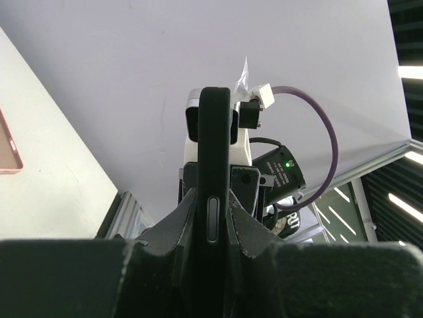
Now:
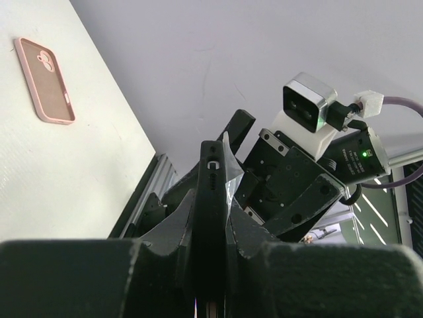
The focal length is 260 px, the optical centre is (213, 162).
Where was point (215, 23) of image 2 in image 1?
[167, 60]
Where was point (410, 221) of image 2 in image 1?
[375, 227]
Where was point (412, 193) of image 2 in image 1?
[371, 201]
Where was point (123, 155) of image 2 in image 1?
[81, 198]
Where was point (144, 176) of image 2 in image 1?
[106, 218]
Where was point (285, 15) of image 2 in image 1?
[233, 49]
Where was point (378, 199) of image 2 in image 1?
[343, 210]
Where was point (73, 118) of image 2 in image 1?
[20, 166]
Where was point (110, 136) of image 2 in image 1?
[65, 180]
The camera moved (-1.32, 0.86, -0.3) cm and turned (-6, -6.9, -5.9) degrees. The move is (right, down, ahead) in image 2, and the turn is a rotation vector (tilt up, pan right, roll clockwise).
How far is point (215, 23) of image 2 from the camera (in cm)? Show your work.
Match in image 1: (167, 60)
Lens distortion: small
Corrected for the turn = (167, 60) rotated by (6, 6.9, 5.9) degrees = (210, 26)
Disparity in x = 210 - 215 = -5 px, too small to triangulate
Estimated depth ≈ 68.0 cm
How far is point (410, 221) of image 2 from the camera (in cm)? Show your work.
Match in image 1: (375, 227)
Lens distortion: small
Corrected for the turn = (375, 227) rotated by (6, 6.9, 5.9) degrees = (410, 222)
Disparity in y = 222 - 221 = 1 px, too small to triangulate
Estimated depth ≈ 384.8 cm
